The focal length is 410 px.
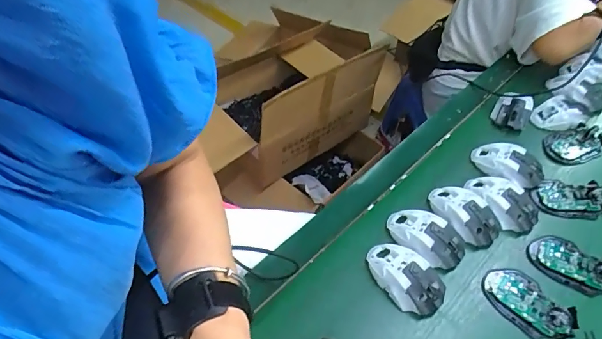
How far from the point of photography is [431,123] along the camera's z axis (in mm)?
797

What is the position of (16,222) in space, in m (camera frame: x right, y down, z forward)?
(-0.132, 0.024, 0.189)

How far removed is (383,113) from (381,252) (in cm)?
110.2

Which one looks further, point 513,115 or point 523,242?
point 513,115

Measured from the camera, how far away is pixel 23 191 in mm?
186

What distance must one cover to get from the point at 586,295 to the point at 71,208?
25.22 inches

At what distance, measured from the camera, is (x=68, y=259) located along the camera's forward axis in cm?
22.0

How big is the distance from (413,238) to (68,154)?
0.499 metres

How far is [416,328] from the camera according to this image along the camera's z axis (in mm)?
531

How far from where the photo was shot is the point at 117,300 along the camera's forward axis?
0.906ft

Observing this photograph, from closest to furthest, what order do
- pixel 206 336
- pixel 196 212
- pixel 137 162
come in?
1. pixel 137 162
2. pixel 206 336
3. pixel 196 212

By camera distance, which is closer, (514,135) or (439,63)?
(514,135)

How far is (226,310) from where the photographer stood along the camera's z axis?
293 mm

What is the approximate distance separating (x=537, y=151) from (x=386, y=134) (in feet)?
2.808

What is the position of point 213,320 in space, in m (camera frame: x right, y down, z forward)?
(-0.061, 0.106, 0.287)

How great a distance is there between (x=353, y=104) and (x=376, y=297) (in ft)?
2.871

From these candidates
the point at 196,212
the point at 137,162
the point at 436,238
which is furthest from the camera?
the point at 436,238

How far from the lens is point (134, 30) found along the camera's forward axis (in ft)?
0.656

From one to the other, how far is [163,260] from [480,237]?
0.470 meters

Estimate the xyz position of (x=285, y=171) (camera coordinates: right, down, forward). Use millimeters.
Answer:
(-53, 8, 1381)

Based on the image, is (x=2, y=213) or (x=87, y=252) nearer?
(x=2, y=213)

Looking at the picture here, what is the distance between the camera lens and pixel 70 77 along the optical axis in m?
0.169

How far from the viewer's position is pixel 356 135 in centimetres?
155.0
